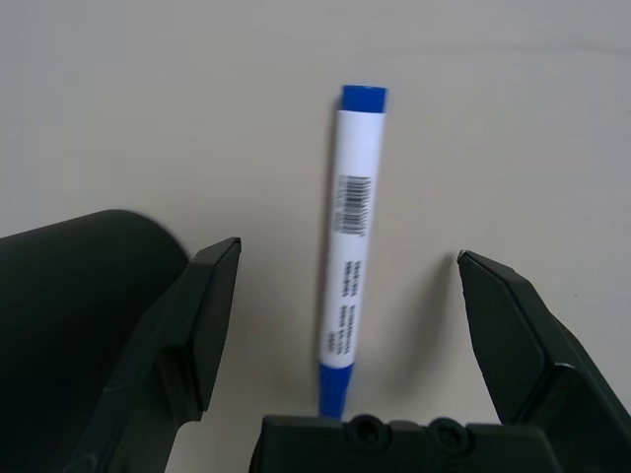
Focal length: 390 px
point column 205, row 458 vs point column 2, row 436, which is further away
point column 205, row 458
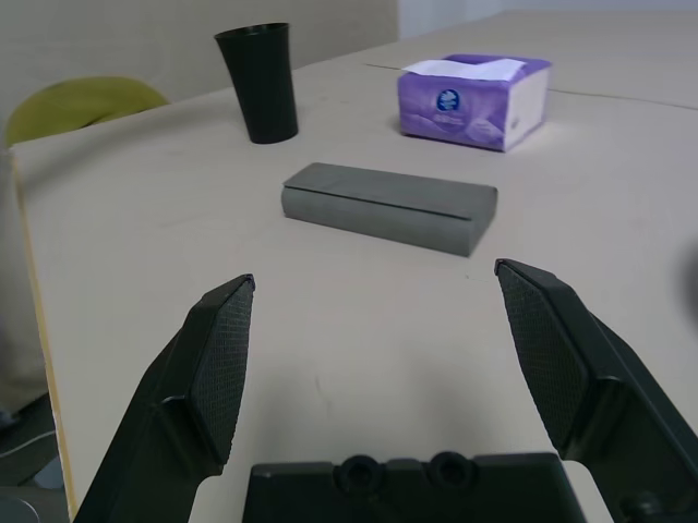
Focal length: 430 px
point column 341, row 38 vs point column 281, row 111, which is further away
point column 341, row 38
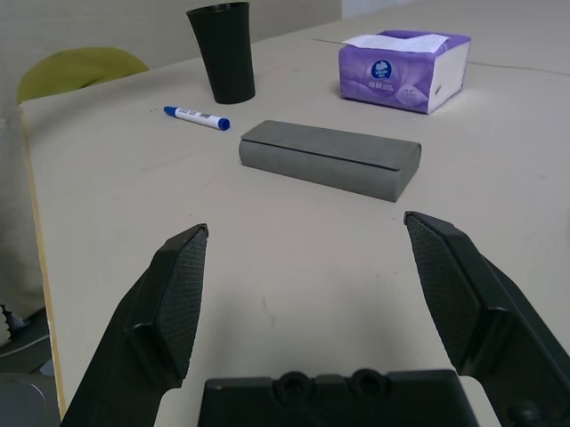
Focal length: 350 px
point column 528, row 132 vs point column 375, row 294, which is further away
point column 528, row 132
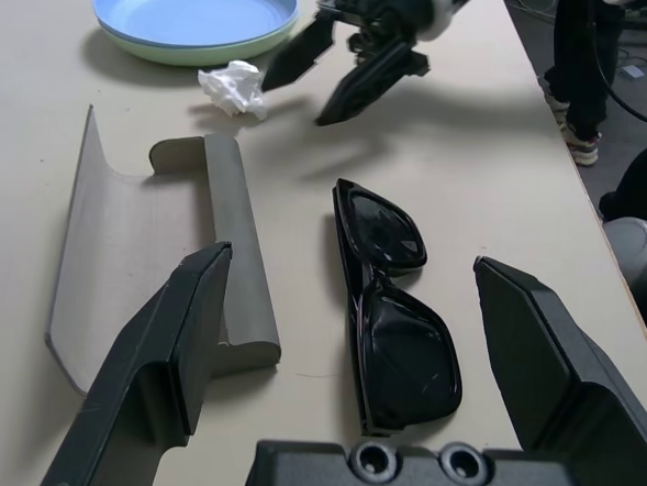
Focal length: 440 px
point column 448, row 66 vs point column 433, row 337, which is further away
point column 448, row 66
